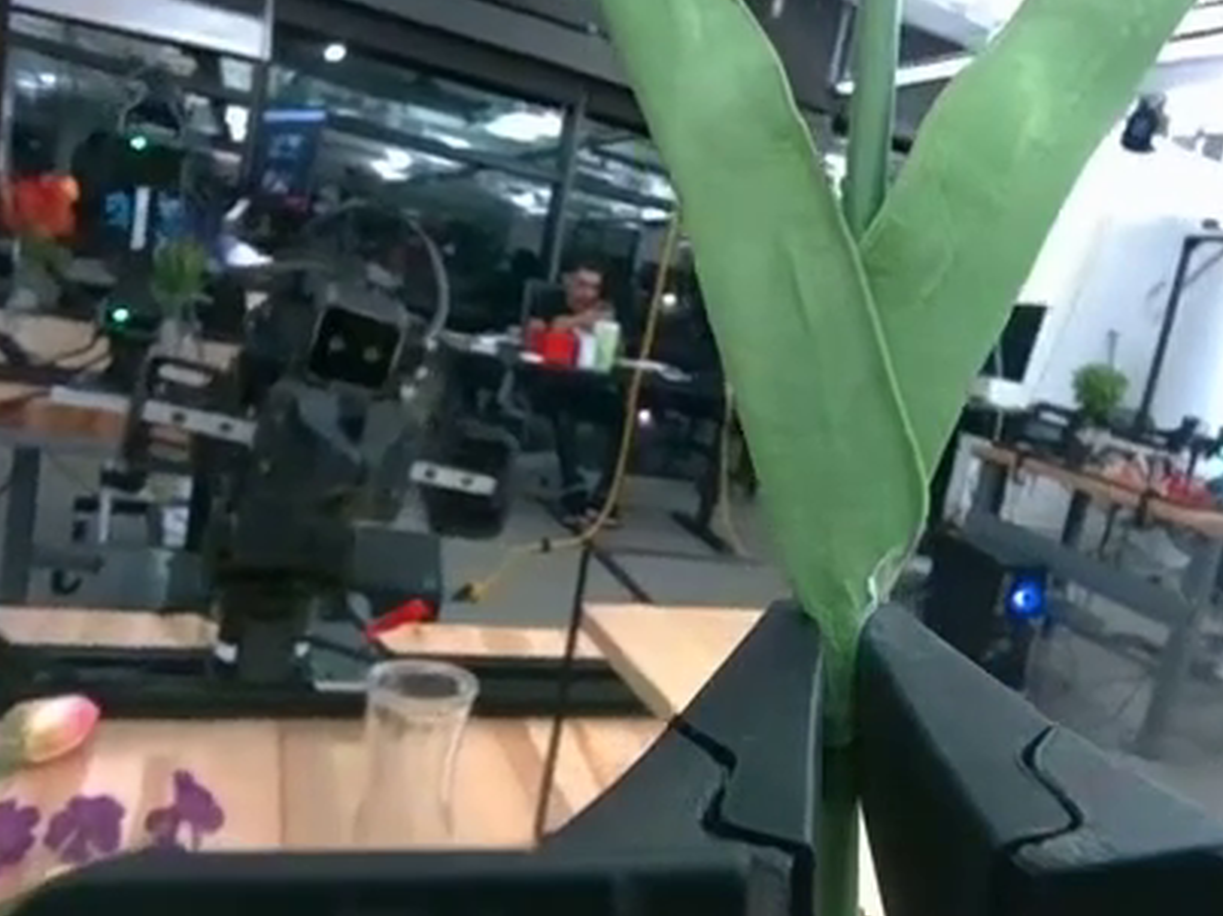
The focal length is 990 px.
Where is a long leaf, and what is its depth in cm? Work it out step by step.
Pixel: (1027, 110)
Edge pixels: (926, 117), (1062, 197)
Size in pixels = sqrt((1062 - 926)**2 + (197 - 117)**2) = 158 px
True size ~ 1.7 cm
Distance from the camera = focal length * true size / size in pixels = 990 * 1.7 / 158 = 10.7 cm
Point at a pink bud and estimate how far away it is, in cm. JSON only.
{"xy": [50, 723], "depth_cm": 53.7}
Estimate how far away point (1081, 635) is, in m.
3.587
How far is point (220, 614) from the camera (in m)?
0.639
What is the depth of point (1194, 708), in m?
3.427
